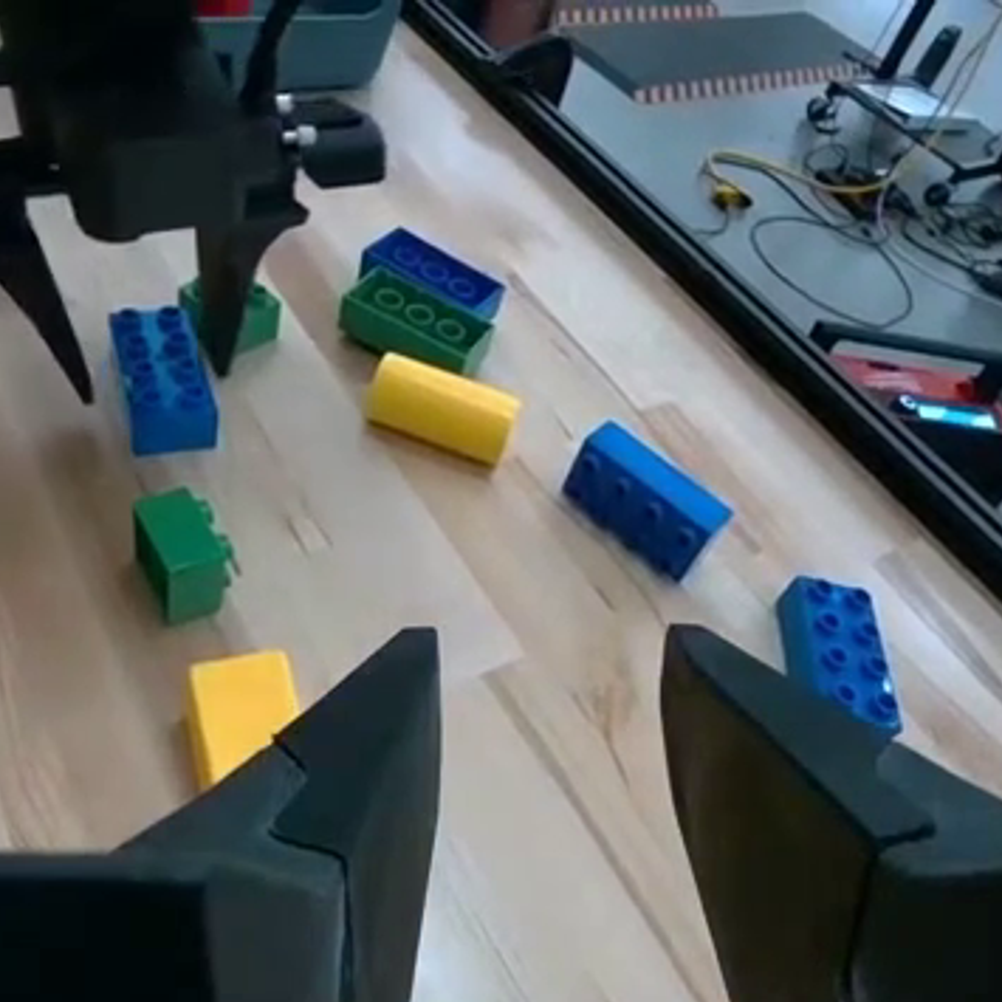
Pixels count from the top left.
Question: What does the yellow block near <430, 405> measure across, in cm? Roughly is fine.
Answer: About 3 cm across.

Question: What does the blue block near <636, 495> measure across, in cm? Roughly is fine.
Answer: About 4 cm across.

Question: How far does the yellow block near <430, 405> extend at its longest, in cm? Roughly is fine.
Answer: About 6 cm, I think.

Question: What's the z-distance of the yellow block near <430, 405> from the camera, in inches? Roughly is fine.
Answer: Estimated at 15 in.

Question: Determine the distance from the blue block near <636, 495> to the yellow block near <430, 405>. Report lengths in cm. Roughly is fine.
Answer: Roughly 9 cm in a straight line.

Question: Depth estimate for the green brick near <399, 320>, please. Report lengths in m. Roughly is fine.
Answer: 0.42 m, roughly.

